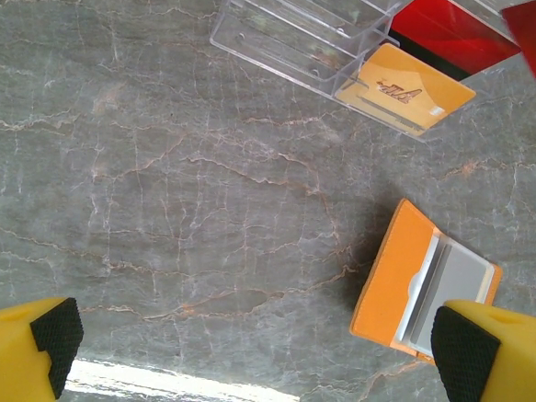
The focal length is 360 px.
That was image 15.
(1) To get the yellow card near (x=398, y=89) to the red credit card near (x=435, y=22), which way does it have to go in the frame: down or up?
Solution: Up.
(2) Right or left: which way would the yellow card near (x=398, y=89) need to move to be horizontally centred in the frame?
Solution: Left.
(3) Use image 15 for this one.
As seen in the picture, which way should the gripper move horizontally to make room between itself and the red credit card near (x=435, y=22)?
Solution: Left.
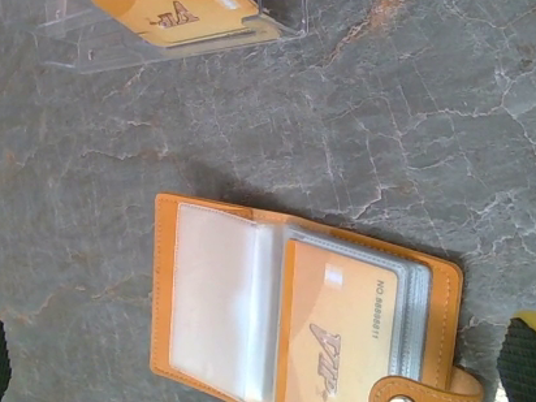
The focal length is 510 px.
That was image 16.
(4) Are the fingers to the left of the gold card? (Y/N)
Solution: Y.
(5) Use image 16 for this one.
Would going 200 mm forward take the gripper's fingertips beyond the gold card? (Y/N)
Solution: Y.
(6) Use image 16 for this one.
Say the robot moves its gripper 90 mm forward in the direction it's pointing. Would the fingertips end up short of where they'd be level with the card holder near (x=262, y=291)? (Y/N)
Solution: Y.
